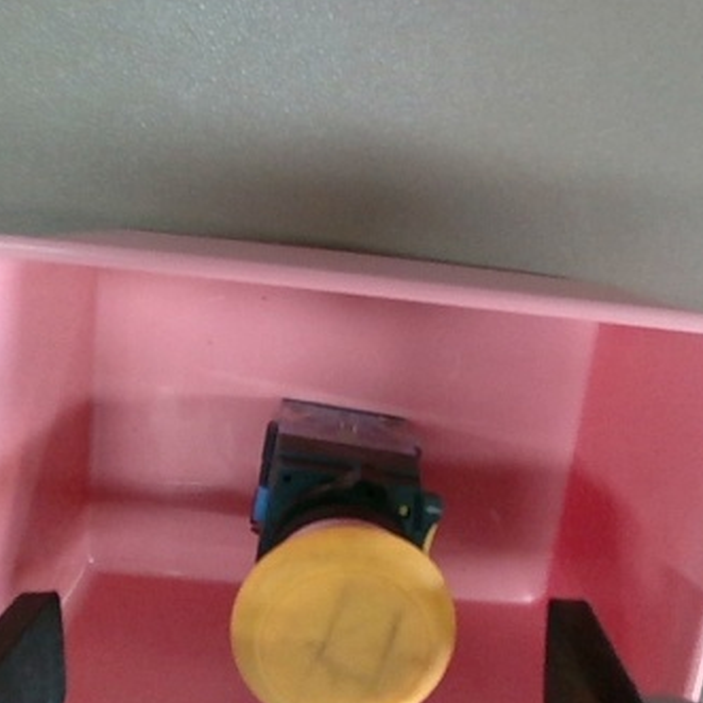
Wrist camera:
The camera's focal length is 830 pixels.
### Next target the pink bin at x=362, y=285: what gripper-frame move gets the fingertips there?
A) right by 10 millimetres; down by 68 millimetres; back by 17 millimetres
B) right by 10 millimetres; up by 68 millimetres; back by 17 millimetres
B)

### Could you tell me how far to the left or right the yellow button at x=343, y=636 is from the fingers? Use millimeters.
Right by 7 millimetres.

